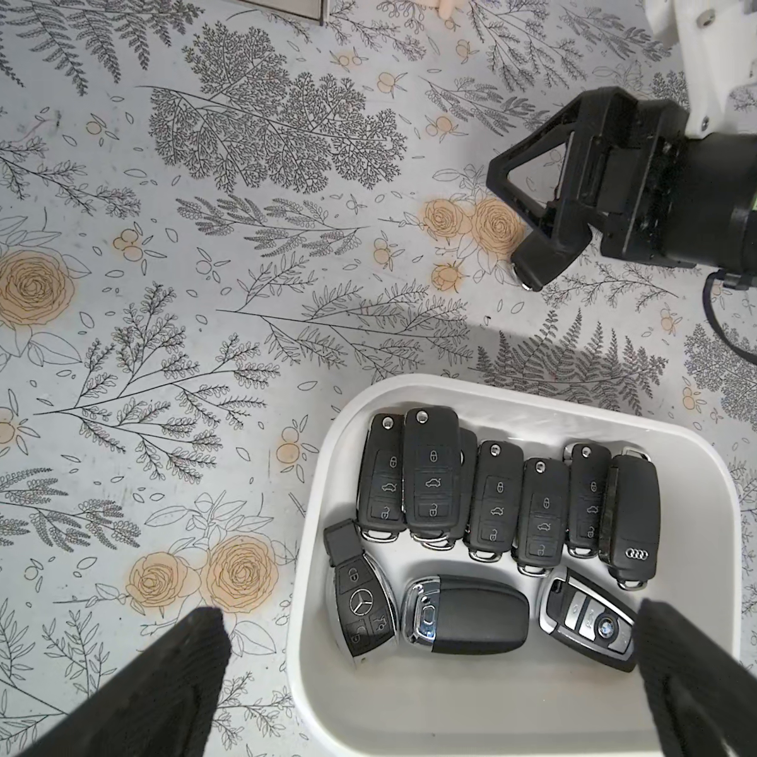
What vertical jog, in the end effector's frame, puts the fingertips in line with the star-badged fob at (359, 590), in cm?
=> down: 11.7
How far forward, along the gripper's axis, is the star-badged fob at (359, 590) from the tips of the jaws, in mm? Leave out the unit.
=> 101
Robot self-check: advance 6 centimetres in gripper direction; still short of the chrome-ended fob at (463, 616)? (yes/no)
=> yes
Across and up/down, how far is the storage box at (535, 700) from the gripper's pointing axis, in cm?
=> right: 6.5, then down: 17.7
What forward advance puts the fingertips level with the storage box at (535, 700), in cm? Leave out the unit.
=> 7.9
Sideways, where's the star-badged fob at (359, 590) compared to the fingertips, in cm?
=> left: 3.5
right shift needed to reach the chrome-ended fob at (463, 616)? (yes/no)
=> yes
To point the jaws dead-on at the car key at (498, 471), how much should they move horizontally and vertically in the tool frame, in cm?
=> right: 4.7, then down: 7.9
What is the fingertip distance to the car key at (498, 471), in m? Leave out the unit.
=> 0.177
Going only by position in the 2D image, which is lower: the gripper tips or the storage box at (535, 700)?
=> the storage box at (535, 700)
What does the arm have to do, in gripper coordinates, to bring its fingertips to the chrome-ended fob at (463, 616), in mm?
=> right: 24, then down: 141, then forward: 103
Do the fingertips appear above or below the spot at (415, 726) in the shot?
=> above
